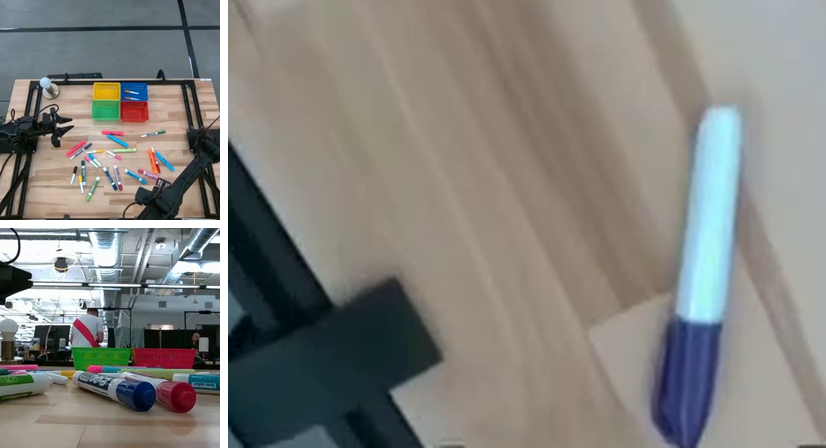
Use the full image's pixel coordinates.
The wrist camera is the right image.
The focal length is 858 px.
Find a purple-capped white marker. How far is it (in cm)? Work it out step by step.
Pixel: (693, 283)
Edge pixels: (675, 447), (731, 106)
Apparent span = sqrt((731 - 675)^2 + (447 - 106)^2) = 346 px
Physical span: about 8.6 cm
Depth = focal length * physical span / apparent span = 858 * 8.6 / 346 = 21.3 cm
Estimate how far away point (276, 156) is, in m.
0.204
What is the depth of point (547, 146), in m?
0.204
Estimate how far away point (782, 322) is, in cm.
22.1
